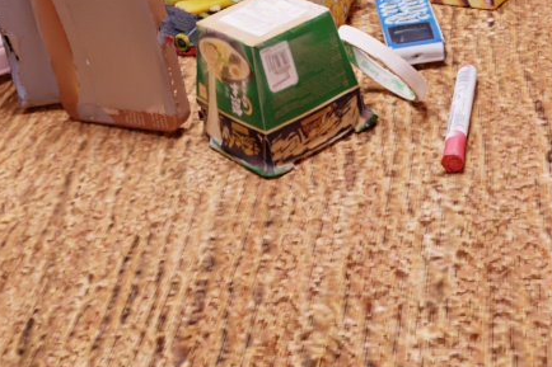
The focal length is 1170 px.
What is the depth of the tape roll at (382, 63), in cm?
93.9
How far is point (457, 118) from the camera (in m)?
0.896
